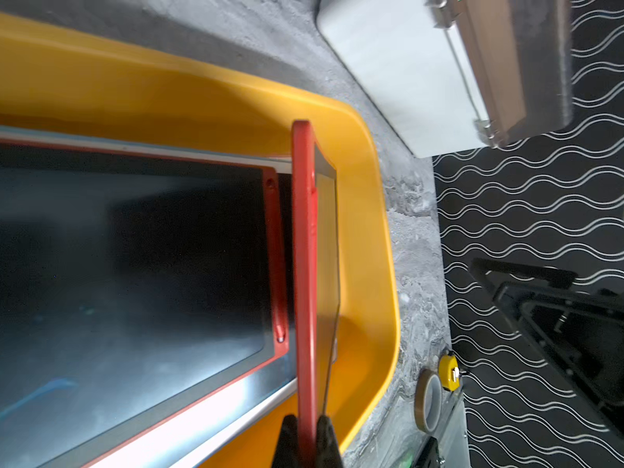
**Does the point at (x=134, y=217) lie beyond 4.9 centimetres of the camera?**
Yes.

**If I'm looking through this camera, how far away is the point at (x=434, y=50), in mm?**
257 millimetres from the camera.

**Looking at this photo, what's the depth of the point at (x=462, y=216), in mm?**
601 millimetres from the camera.

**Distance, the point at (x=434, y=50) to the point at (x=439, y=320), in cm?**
About 52.0 centimetres.

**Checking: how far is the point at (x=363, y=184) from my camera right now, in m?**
That's 0.250 metres.

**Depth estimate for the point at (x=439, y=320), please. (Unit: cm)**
Close to 59.9 centimetres.

